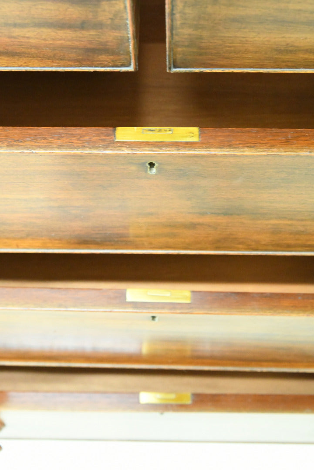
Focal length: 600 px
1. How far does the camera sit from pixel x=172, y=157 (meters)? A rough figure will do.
0.52 meters.
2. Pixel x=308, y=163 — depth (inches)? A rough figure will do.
21 inches.
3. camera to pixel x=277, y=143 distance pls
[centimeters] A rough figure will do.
50 centimeters.
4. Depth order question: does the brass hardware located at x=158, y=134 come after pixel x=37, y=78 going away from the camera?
No.
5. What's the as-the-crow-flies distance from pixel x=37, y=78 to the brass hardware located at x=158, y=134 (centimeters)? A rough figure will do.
22 centimeters.
